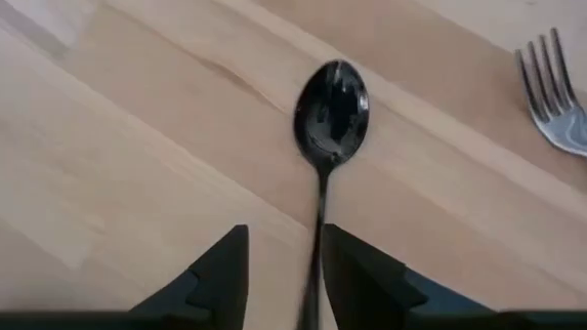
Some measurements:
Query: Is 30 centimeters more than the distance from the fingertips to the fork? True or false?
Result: true
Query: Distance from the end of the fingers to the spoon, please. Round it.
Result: Something like 7 centimeters.
